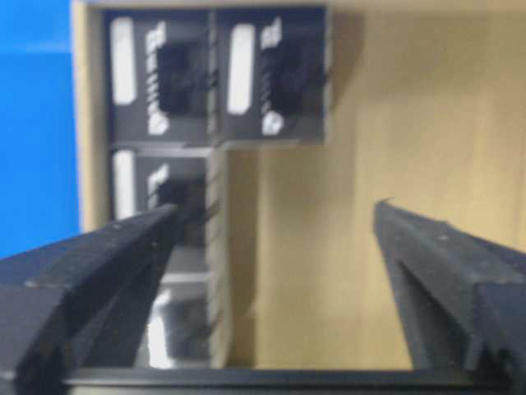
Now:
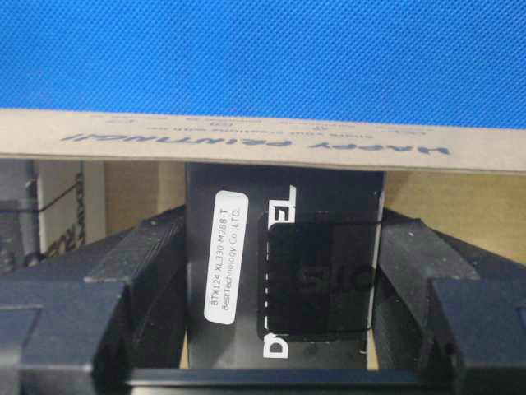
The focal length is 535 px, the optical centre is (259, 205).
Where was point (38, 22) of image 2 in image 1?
out of view
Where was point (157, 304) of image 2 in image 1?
on the gripper
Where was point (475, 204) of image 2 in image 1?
[474, 70]
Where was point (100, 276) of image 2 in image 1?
on the gripper
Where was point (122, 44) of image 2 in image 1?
out of view
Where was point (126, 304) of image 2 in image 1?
on the gripper
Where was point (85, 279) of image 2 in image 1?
on the gripper
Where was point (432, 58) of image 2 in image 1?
out of view
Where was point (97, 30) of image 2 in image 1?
out of view
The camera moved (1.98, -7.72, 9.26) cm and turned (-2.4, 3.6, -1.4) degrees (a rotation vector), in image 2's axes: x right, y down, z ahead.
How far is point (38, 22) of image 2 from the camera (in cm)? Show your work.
In image 1: out of view, so can't triangulate
Estimated depth ≈ 16.6 cm
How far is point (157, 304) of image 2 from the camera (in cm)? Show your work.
In image 1: it moves with the camera, so can't triangulate
Estimated depth ≈ 12.4 cm
